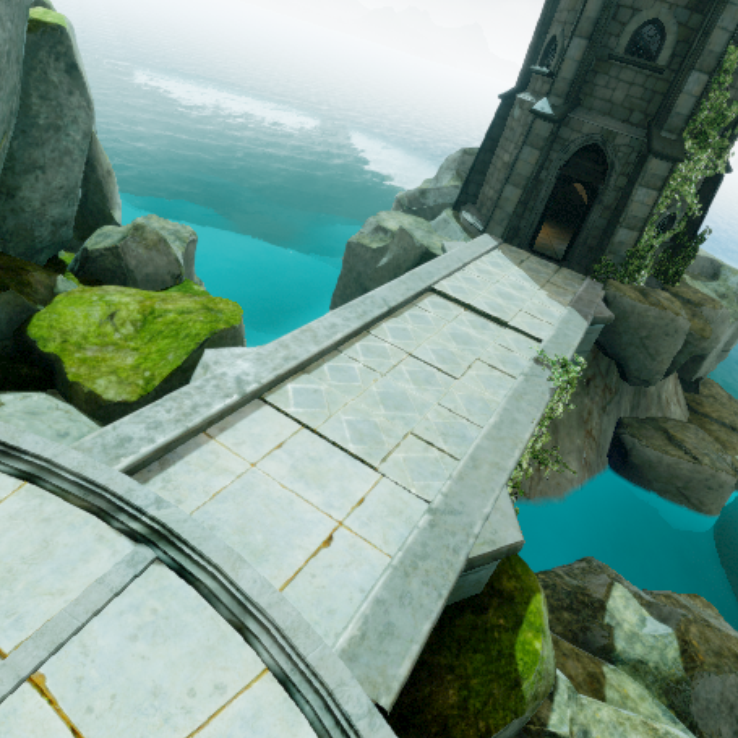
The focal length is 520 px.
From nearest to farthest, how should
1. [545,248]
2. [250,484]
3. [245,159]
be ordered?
[250,484] → [545,248] → [245,159]

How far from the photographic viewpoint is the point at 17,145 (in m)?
8.60

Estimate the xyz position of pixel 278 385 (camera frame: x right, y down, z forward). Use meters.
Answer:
(-1.35, 0.23, 7.75)

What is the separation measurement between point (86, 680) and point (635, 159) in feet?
54.8

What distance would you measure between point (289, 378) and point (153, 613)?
3.96 m

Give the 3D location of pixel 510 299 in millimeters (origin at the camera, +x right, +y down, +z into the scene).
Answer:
(3503, -1738, 12760)

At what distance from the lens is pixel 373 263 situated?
18.2 meters

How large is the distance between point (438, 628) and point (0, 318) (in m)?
7.36

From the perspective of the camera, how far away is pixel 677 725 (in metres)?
8.13

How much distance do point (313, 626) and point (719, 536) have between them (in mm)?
24595

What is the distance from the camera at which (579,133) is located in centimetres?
1489

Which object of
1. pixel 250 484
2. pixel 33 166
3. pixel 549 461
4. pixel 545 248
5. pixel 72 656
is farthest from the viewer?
pixel 545 248

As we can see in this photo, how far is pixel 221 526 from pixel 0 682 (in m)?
2.12

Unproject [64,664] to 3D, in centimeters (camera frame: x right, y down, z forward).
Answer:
(-237, 229, 413)

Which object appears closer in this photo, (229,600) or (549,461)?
(229,600)

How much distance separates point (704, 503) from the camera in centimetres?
1576

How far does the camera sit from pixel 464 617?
6.50 meters

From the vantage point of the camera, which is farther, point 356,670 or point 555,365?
point 555,365

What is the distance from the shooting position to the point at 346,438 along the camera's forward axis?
715cm

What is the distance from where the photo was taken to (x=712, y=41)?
12.9 m

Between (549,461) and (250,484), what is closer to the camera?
(250,484)

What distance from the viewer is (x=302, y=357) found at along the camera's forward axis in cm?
818

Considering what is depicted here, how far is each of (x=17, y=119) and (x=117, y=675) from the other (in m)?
8.58
